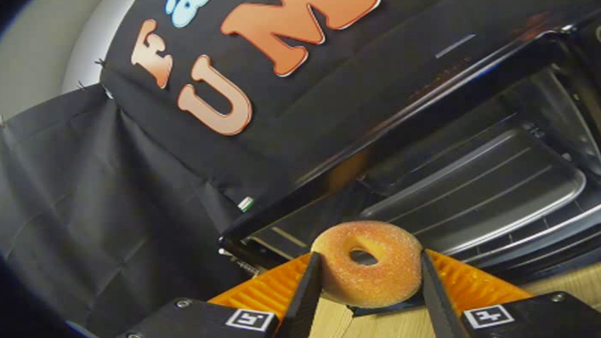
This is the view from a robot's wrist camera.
range to pixel (549, 241) - 119 mm.
pixel (289, 151) depth from viewpoint - 869 mm.
pixel (280, 253) depth estimate - 266 mm.
range pixel (289, 151) to pixel (309, 291) - 769 mm.
